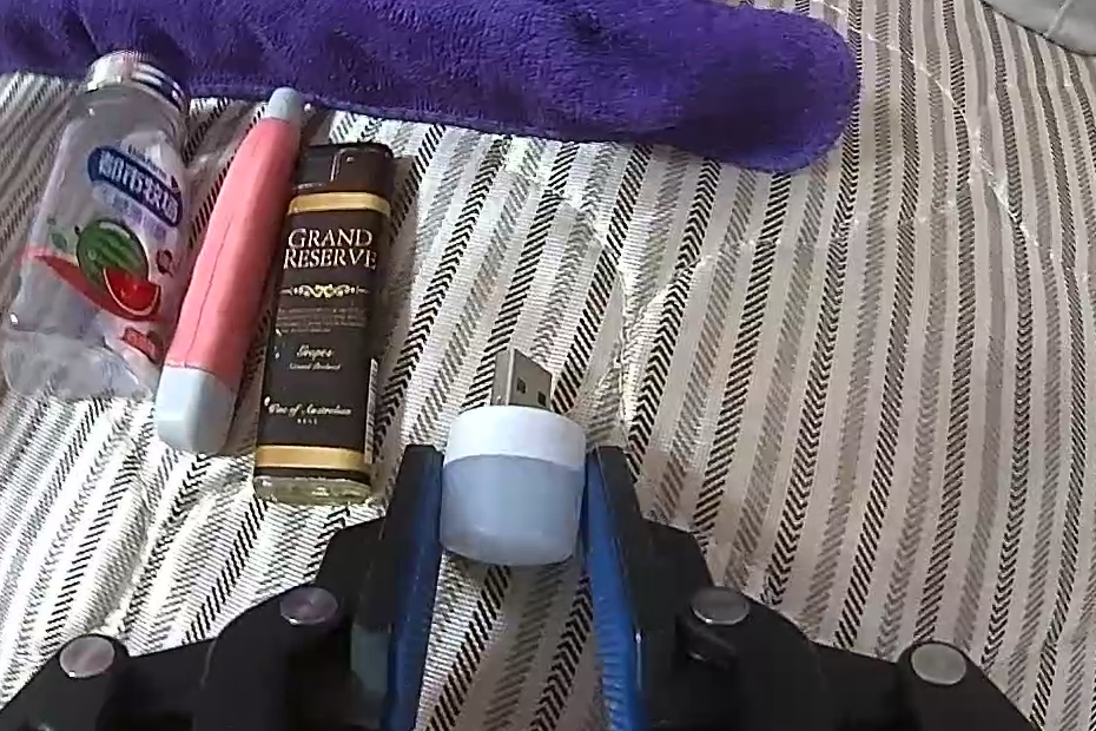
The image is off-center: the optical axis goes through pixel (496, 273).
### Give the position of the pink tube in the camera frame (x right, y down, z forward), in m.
(-0.058, -0.002, 0.139)

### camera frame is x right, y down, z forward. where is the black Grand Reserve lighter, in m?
(-0.037, 0.007, 0.137)

